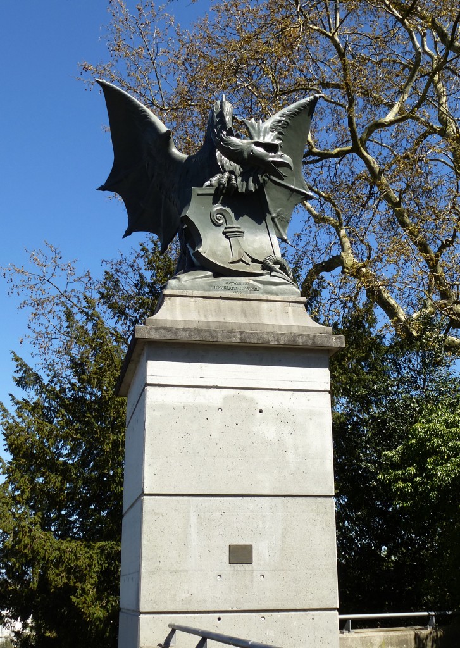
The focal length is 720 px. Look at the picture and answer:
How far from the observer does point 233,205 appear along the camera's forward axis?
6570 mm

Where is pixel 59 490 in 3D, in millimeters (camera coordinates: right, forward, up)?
(-3954, 16625, -3859)

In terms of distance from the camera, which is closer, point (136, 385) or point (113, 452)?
point (136, 385)

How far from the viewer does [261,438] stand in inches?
217

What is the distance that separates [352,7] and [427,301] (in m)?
7.32

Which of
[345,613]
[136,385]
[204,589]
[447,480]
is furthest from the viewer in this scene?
[345,613]

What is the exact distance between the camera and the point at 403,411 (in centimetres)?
1759

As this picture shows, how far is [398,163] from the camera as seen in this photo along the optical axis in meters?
17.0

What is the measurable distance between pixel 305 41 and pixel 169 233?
11.5 m

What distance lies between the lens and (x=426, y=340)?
56.3ft

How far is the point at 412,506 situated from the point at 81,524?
7.69 metres

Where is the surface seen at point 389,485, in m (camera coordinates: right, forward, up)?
(3.53, 15.91, -3.58)

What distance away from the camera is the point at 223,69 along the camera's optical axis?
16734 millimetres

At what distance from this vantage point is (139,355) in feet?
19.5

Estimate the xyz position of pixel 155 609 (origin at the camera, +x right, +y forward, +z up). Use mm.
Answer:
(-514, 4941, -1965)

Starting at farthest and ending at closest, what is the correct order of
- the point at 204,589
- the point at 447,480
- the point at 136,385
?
the point at 447,480 > the point at 136,385 > the point at 204,589

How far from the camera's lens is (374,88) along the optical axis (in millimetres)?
17938

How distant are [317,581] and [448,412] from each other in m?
10.3

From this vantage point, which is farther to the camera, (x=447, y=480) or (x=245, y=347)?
(x=447, y=480)

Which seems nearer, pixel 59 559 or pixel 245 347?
pixel 245 347

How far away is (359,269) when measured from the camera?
16.1m

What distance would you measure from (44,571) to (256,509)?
11684 millimetres

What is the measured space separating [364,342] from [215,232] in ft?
43.4
